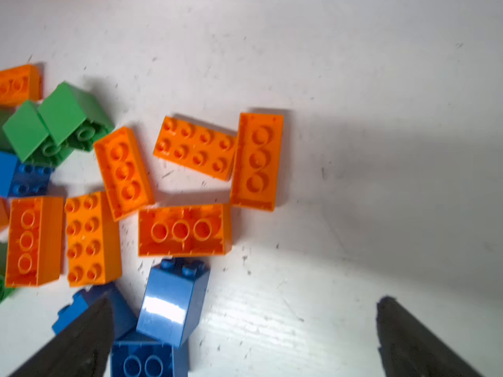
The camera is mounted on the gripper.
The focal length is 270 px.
A graduated filter darkens the photo progressively toward its top edge. Which of the blue lego at (177,283) or the orange brick at (117,150) gets darkened more?
the orange brick
In the camera view, is neither 'the gripper is left of the blue brick at (7,178)' nor 'the blue brick at (7,178) is right of the gripper' false?
no
Which has fewer pixel columns between it and the image's right edge: the orange brick at (117,150) or the blue brick at (7,178)?
the orange brick
